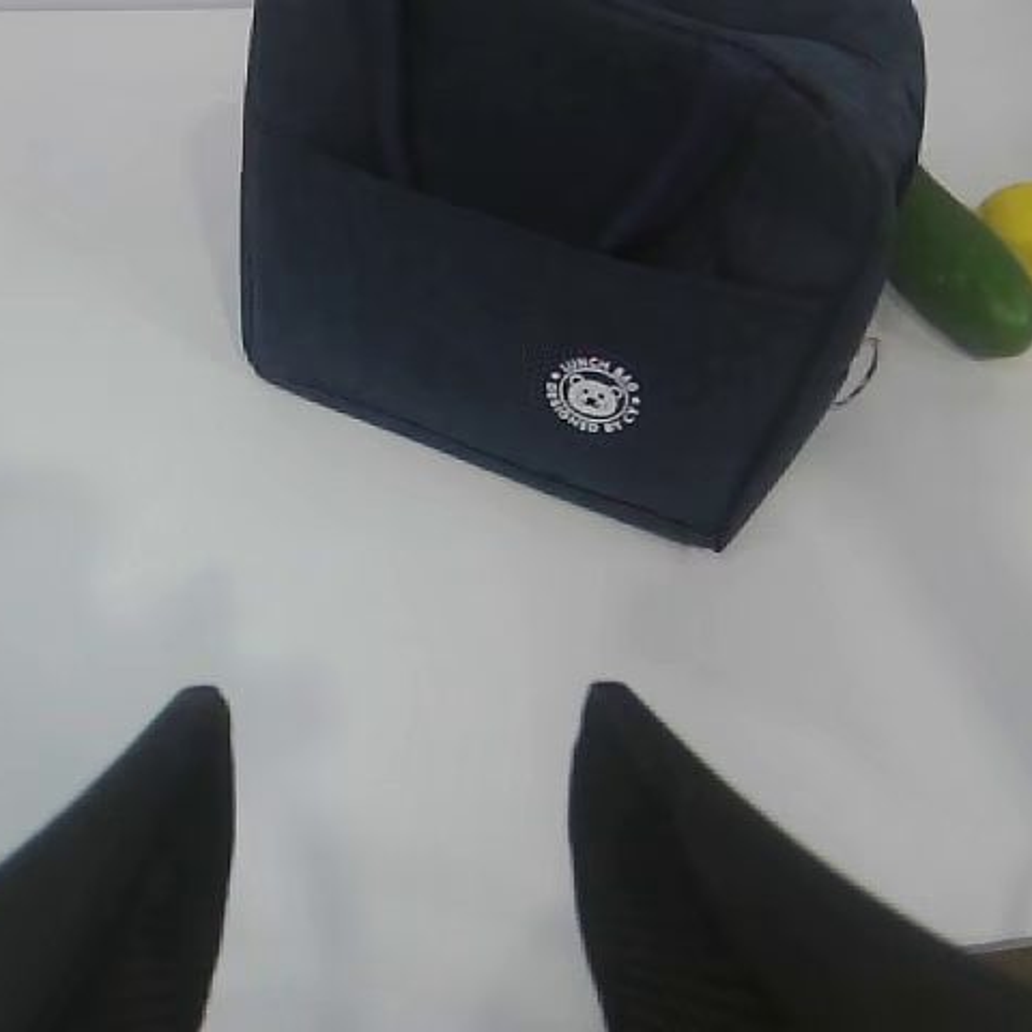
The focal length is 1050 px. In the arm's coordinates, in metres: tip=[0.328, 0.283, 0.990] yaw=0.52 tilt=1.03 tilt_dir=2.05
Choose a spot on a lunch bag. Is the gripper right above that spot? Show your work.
Lunch bag: at (555, 239)
Where the gripper would land: below the image
Gap right in the image ≈ 0.060 m
Gap up in the image ≈ 0.225 m
Image right, in the arm's axes = (cos(yaw), sin(yaw)) = (cos(0.52), sin(0.52)) = (0.868, 0.497)
Image up, in the arm's axes = (-sin(yaw), cos(yaw)) = (-0.497, 0.868)
Move = gap right × image right + gap up × image up = 0.060 × (0.868, 0.497) + 0.225 × (-0.497, 0.868) = (-0.060, 0.225) m
Target = tip + move = (0.328, 0.283) + (-0.060, 0.225) = (0.268, 0.508) m
Distance to move = √((-0.060)² + 0.225²) = 0.233 m
Lined up (within 0.02 m)? 0.233 ≥ 0.02, so no
